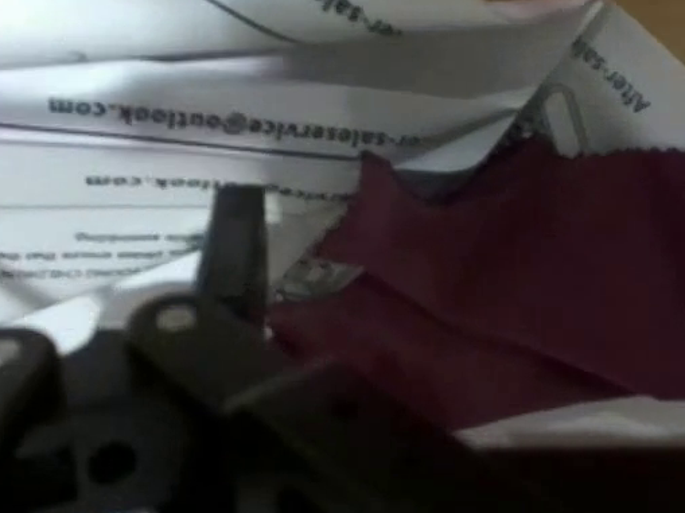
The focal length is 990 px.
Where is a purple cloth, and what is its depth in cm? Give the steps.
Position in the image: (603, 286)
Edge pixels: (599, 154), (637, 394)
Size in pixels = √((637 - 599)² + (394 - 154)²) = 243 px
Physical size ≈ 5.4 cm
Distance = focal length × physical size / size in pixels = 990 × 5.4 / 243 = 22.0 cm
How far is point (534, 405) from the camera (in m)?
0.223
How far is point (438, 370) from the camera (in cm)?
22.2
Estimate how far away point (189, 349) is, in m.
0.109
